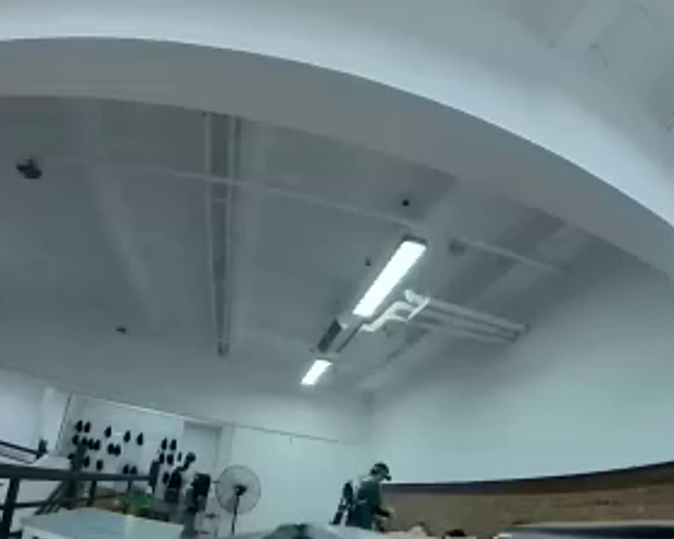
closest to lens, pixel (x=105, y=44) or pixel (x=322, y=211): pixel (x=105, y=44)
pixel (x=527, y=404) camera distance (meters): 2.9
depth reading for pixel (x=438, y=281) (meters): 3.2
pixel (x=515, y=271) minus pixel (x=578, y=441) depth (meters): 0.7
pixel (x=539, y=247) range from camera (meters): 2.8
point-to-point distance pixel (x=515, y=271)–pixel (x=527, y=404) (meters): 1.1
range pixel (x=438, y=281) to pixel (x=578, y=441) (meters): 1.7
